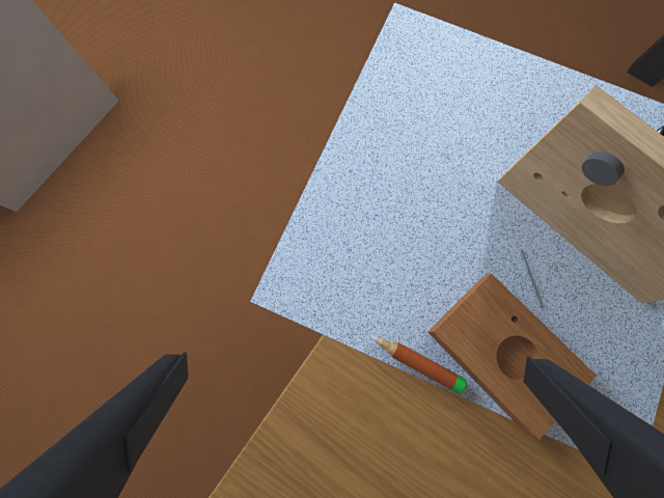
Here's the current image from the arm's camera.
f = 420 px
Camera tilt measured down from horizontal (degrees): 77
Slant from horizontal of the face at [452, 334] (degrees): 0
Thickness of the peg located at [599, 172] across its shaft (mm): 32
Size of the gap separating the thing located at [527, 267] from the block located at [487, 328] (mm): 22
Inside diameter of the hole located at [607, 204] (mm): 51
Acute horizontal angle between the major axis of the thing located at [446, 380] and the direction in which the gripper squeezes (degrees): 28
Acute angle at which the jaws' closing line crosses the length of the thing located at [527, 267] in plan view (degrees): 74
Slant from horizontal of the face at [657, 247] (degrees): 90
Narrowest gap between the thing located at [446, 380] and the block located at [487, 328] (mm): 7
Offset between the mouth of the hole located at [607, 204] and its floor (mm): 11
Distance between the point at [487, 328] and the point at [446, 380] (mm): 70
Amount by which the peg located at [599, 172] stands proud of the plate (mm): 9
